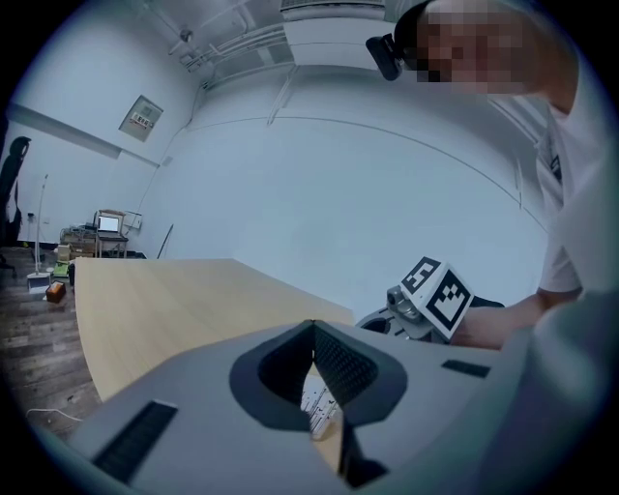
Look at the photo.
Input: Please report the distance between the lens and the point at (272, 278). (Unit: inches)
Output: 39.5
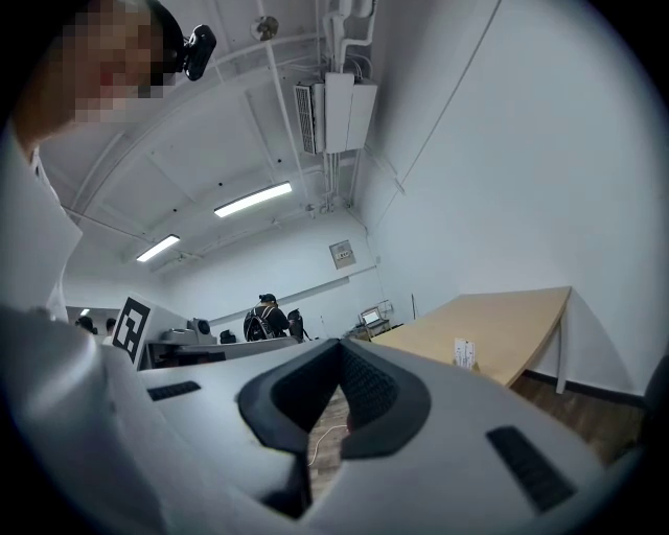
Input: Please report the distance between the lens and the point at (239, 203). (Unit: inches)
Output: 77.7
